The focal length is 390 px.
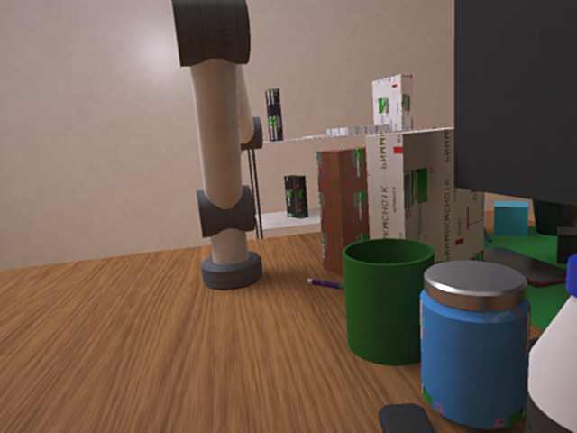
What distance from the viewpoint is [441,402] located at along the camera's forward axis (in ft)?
0.94

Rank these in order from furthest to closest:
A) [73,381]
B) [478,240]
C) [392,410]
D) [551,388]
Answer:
[478,240], [73,381], [392,410], [551,388]

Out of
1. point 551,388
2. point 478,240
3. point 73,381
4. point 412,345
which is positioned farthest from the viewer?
point 478,240

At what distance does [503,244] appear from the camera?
683 millimetres

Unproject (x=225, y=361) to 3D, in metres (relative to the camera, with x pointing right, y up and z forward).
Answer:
(-0.064, -0.149, 0.396)

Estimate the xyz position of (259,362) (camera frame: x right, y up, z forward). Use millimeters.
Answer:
(-30, -147, 389)

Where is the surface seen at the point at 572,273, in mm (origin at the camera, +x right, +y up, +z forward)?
(117, -24, 159)

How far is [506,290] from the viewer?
0.846ft

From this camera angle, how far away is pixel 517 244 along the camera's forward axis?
0.68 metres

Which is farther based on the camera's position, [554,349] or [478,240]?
[478,240]

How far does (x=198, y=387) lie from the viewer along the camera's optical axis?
357mm

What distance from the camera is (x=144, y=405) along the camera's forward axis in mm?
339

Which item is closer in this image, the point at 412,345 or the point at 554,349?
the point at 554,349

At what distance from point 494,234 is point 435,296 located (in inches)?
21.69

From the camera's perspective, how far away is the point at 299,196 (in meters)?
1.55

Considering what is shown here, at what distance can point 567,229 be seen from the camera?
58.5 cm

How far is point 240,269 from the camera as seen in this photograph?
579 millimetres

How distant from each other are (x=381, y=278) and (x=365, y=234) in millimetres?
260

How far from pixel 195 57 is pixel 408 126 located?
126.0 cm

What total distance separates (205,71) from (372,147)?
226 millimetres

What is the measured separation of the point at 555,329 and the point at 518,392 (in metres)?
0.14

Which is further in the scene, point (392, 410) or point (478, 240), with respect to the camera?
point (478, 240)

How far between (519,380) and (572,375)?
0.442 ft
